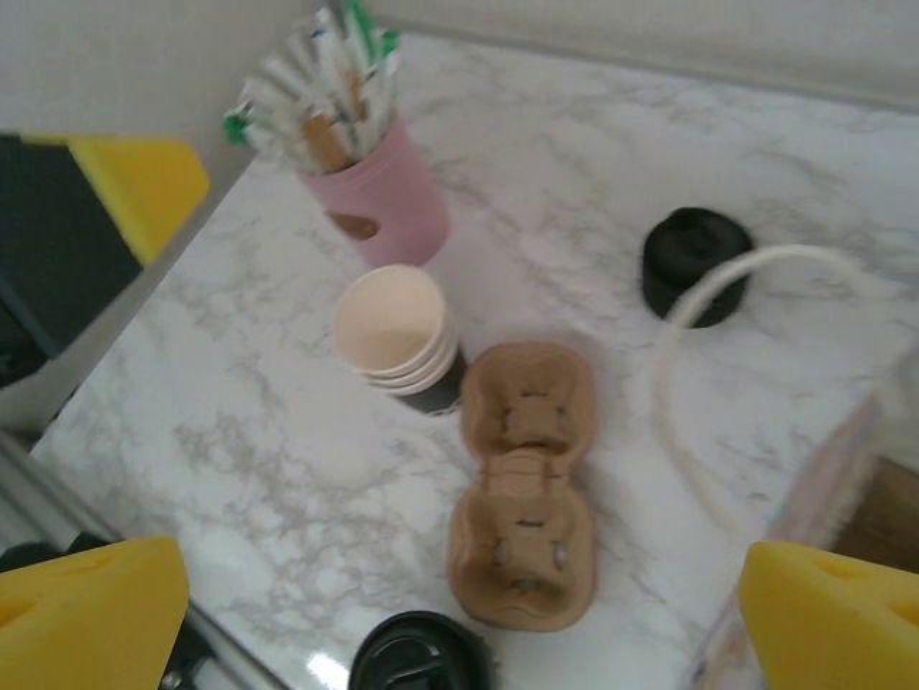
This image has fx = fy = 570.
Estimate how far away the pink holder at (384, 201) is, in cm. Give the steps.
Physical size ≈ 9.6 cm
Edges: (343, 230), (428, 178)
Size in the image = sqrt((428 - 343)^2 + (230 - 178)^2) = 100 px
Distance = focal length * physical size / size in the image = 570 * 9.6 / 100 = 54.7 cm
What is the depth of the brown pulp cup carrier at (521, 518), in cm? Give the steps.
Physical size ≈ 21.3 cm
Edges: (521, 628), (523, 342)
Size in the image = sqrt((523 - 521)^2 + (628 - 342)^2) = 286 px
Distance = focal length * physical size / size in the image = 570 * 21.3 / 286 = 42.5 cm
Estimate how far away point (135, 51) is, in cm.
62.7
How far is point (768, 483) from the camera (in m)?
0.425
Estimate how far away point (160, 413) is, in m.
0.615
